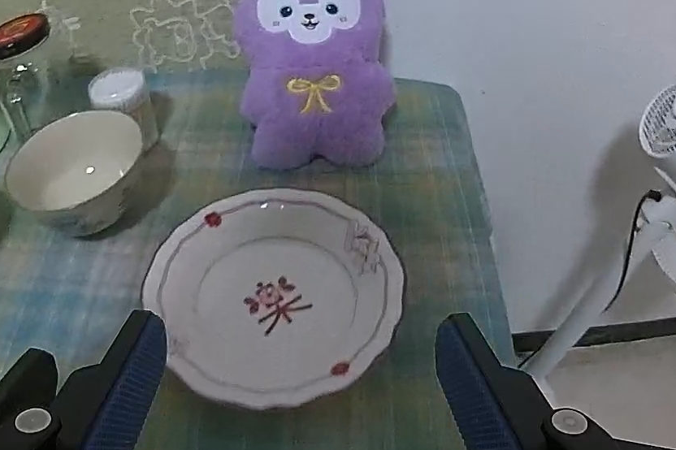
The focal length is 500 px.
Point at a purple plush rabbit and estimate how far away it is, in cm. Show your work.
Pixel: (309, 19)
Edge pixels: (246, 55), (380, 44)
Apparent span = √((380 - 246)² + (55 - 44)²) = 134 px
Physical span ≈ 11.8 cm
Distance from the camera = focal length × physical span / apparent span = 500 × 11.8 / 134 = 44.0 cm
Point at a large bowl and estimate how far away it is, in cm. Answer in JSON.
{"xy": [75, 173], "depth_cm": 41.5}
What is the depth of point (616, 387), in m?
0.937
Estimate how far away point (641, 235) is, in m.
0.487
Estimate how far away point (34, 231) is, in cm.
41.3
